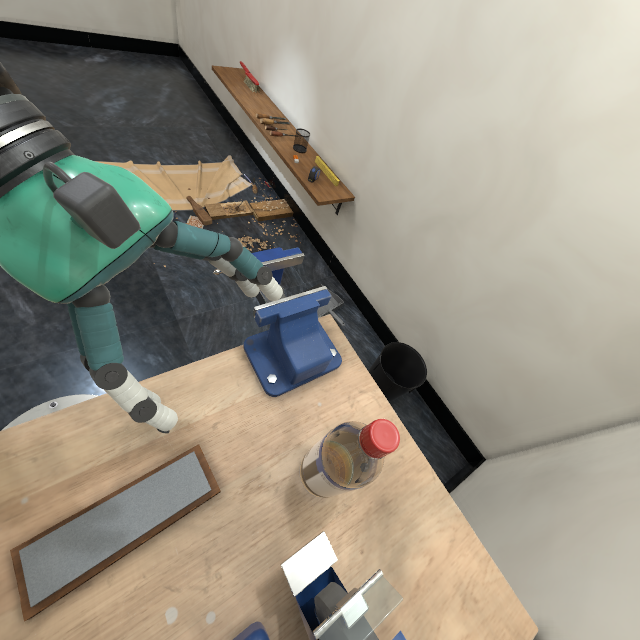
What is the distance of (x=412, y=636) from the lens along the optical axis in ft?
1.355

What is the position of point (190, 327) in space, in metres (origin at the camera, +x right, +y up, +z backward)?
(-0.659, -0.038, -1.538)

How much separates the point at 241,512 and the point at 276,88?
7.673 ft

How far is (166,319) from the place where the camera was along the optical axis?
1.528m

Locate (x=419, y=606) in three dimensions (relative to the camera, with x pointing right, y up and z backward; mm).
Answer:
(143, -411, -433)

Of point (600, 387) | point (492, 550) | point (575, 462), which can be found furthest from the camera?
point (600, 387)

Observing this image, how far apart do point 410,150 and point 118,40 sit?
3456mm

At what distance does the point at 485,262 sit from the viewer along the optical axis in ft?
3.800

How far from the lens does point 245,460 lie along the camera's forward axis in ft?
1.570

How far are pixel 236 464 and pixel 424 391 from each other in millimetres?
1363

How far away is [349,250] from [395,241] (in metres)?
0.380

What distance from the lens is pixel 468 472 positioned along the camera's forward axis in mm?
1380

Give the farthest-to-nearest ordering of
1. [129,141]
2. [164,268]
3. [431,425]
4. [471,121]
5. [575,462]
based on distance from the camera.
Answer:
[129,141]
[164,268]
[431,425]
[471,121]
[575,462]

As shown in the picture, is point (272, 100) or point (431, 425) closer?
point (431, 425)

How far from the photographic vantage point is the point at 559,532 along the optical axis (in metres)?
0.657

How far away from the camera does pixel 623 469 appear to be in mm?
731

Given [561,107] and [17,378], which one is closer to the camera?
[561,107]

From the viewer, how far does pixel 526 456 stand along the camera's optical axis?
1179mm

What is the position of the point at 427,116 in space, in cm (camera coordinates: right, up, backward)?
(41.9, 79.2, -117.6)

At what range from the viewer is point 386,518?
485 millimetres

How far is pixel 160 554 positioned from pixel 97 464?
15.1 cm

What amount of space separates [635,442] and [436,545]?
738 mm

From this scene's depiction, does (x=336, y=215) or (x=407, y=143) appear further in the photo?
(x=336, y=215)
